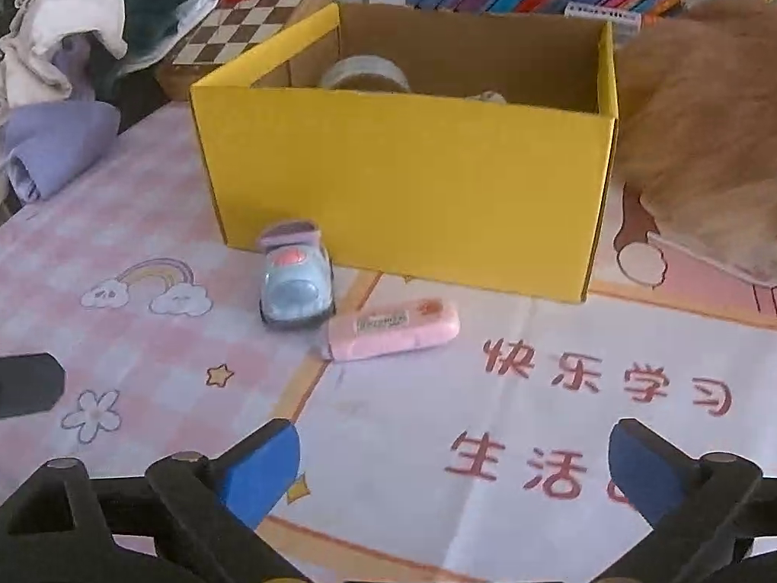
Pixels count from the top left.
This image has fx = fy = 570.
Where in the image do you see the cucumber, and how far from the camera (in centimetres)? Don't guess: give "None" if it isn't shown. None
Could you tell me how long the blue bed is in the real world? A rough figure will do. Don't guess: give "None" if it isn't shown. None
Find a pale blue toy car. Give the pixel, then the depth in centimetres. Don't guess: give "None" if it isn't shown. (295, 277), 29 centimeters
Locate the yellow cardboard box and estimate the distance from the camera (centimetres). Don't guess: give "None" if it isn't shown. (410, 193), 30 centimeters
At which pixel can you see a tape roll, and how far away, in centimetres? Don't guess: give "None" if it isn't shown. (364, 75), 39 centimeters
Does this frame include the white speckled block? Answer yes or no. No
